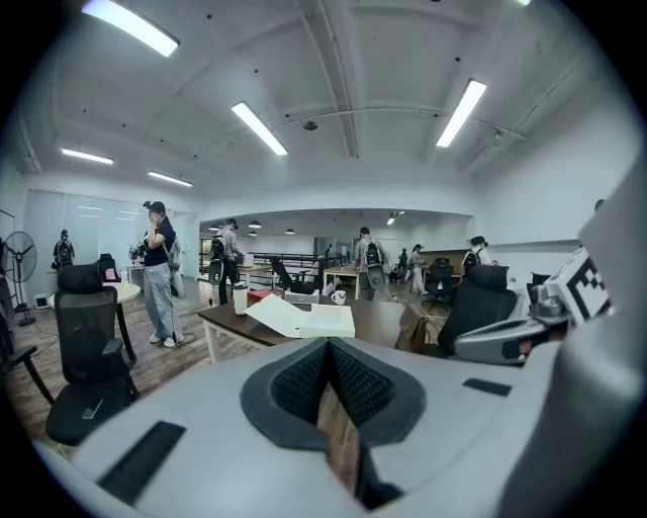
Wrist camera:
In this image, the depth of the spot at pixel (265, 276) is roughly 3.87 m.
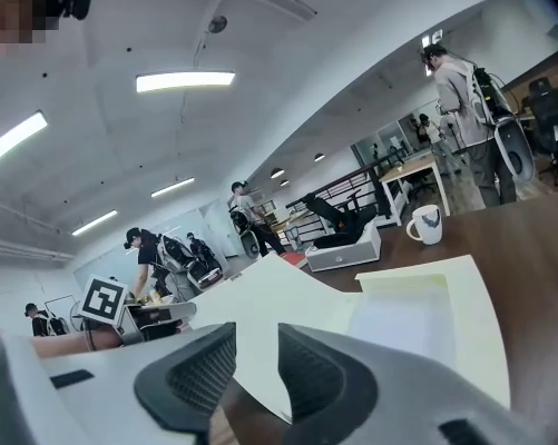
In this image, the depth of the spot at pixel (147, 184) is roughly 4.17 m.
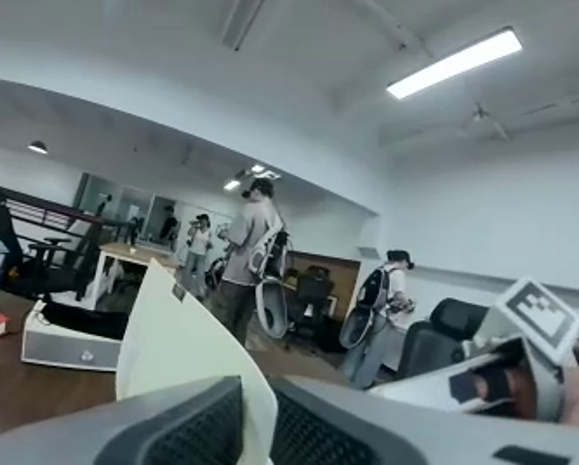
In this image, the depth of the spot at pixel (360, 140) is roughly 3.62 m.
